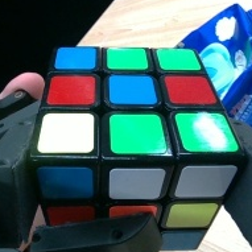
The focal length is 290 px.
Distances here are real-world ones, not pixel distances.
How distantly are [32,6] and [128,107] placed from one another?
111.1 cm

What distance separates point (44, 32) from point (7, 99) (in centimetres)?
102.3

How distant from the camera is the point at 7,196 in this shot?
60 millimetres

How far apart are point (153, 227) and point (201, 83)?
4.5 centimetres

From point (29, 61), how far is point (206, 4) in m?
0.817

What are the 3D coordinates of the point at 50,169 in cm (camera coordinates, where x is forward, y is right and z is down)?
(6.6, -1.8, 1.0)

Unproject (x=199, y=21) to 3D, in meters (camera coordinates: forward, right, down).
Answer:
(0.366, 0.093, -0.132)

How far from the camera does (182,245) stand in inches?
3.81

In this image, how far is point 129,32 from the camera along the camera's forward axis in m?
0.450

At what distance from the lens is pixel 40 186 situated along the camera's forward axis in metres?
0.071

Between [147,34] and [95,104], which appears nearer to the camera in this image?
[95,104]

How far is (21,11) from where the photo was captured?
1.006m

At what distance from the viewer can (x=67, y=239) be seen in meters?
0.086

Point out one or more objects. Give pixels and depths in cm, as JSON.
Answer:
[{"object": "cube", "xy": [135, 88], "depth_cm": 8.4}]

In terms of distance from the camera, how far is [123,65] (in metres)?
0.090

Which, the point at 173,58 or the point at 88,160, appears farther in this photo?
the point at 173,58

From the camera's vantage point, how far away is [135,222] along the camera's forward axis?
7.9 cm

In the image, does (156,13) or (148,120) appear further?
(156,13)
